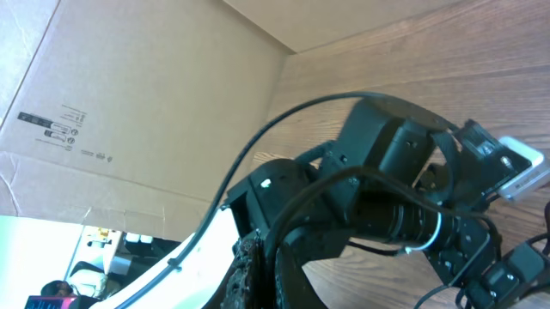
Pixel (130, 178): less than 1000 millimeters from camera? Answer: Yes.
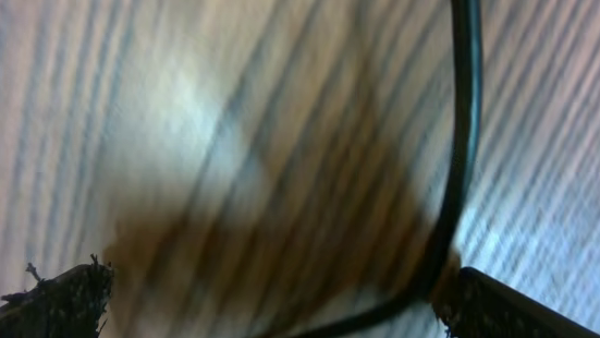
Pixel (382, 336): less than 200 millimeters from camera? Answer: Yes.
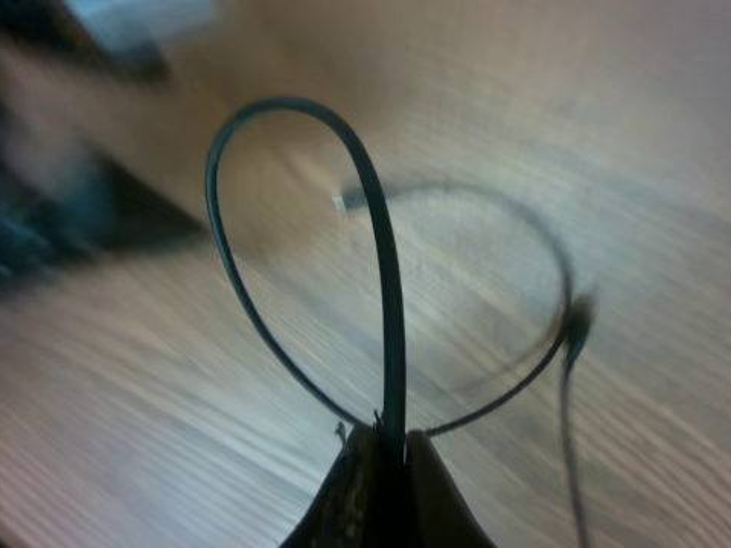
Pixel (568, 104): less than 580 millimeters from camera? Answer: Yes.
